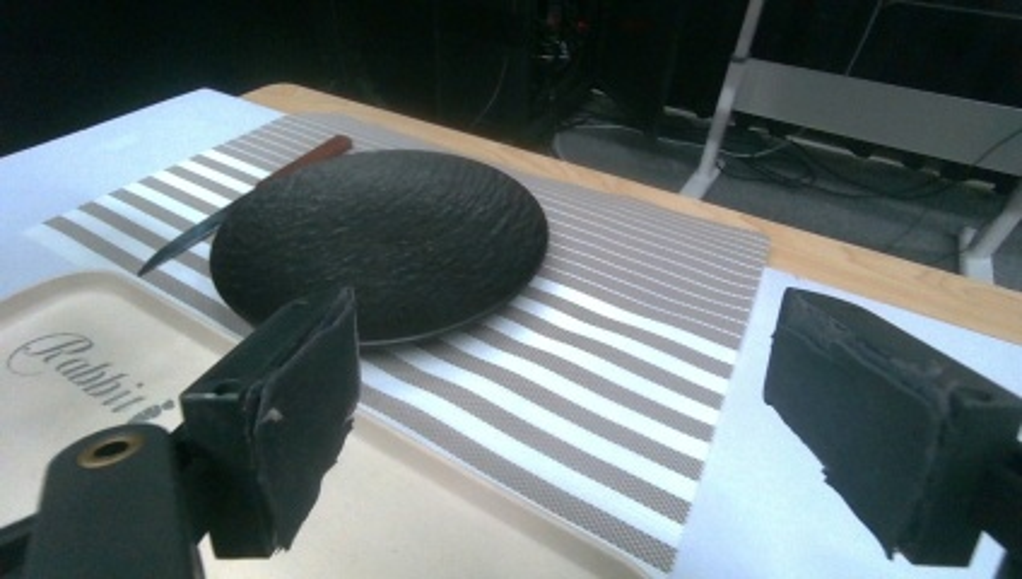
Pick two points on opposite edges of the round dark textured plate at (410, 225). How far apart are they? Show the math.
Real size ~ 20.2 cm
Opposite edges: (213, 247), (545, 247)
Size in pixels = 545 - 213 = 332 px
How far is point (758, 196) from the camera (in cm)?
165.0
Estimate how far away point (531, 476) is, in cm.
23.5
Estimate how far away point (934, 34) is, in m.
1.466
